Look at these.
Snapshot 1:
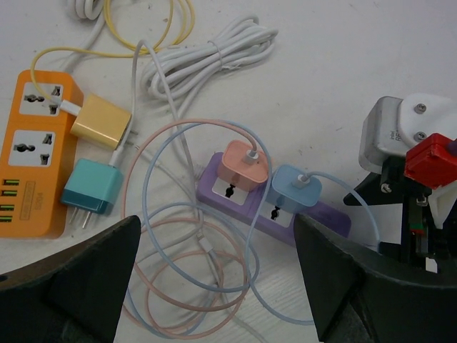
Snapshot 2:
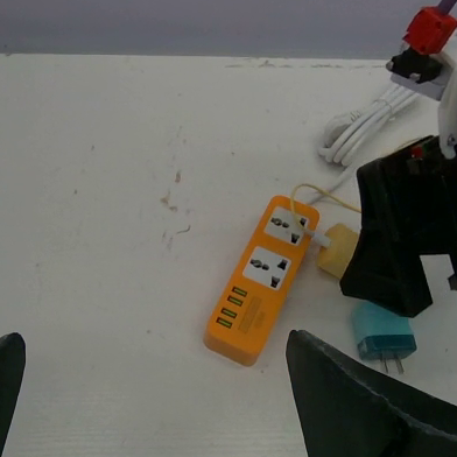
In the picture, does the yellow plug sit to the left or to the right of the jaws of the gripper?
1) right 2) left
1) right
